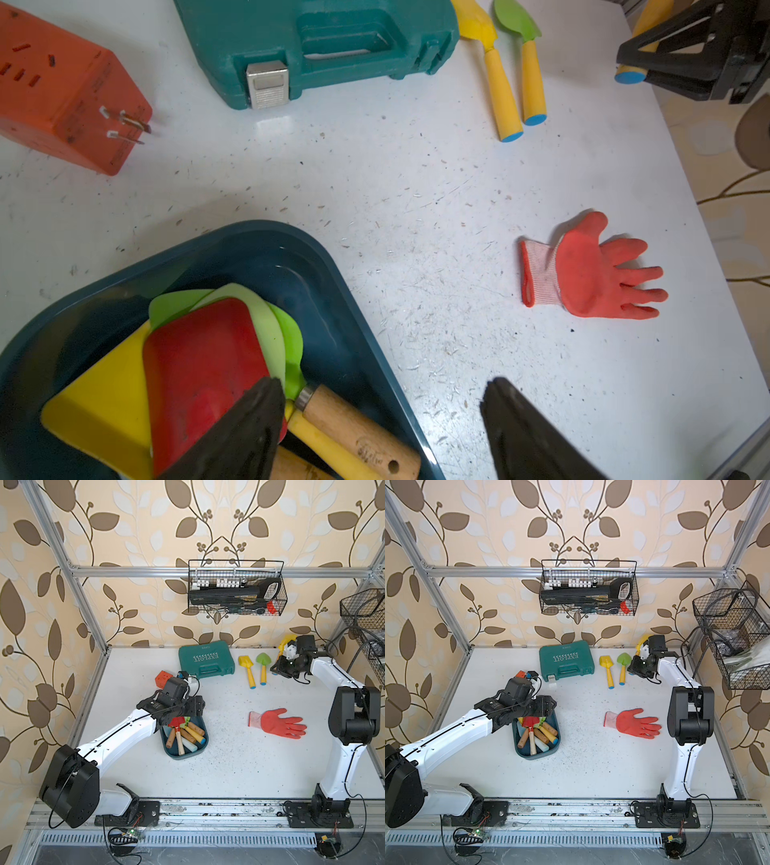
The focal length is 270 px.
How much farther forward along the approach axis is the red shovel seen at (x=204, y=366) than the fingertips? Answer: 4.7cm
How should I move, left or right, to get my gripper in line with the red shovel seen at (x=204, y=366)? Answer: left
